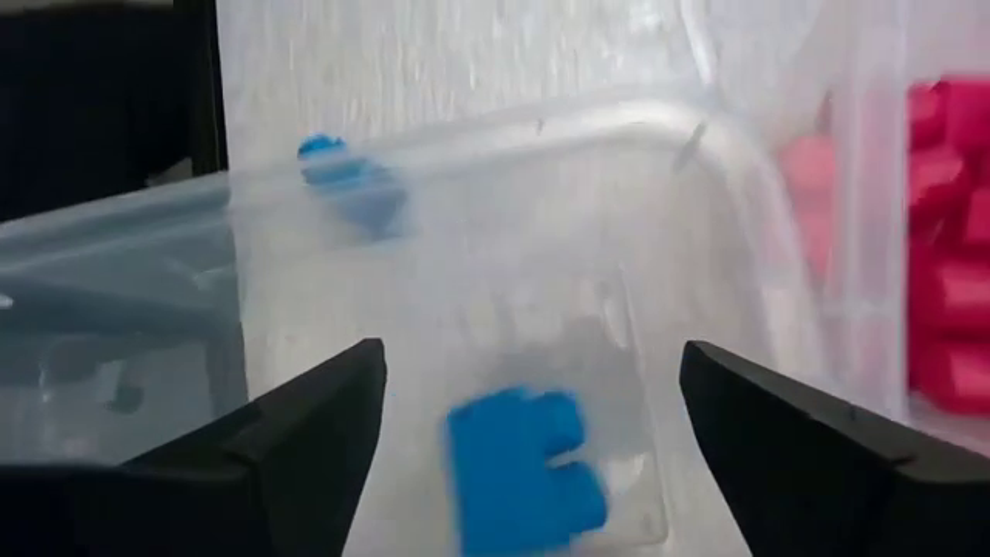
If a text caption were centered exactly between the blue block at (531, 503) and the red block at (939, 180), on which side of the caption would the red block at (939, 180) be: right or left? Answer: right
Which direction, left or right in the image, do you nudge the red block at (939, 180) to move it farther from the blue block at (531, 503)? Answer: right
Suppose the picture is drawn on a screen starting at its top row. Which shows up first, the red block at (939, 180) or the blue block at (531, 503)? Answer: the red block
